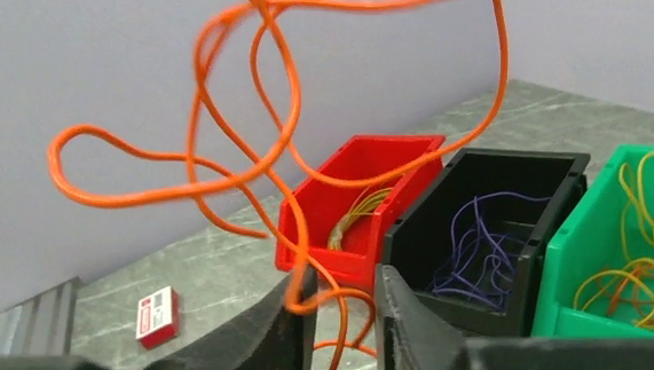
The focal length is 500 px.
The depth of point x=237, y=308 is 19.9 inches.
Of point x=210, y=285 and point x=372, y=125, the one nearer the lens is point x=210, y=285.
Point x=83, y=100 sits 23.9 inches from the camera.
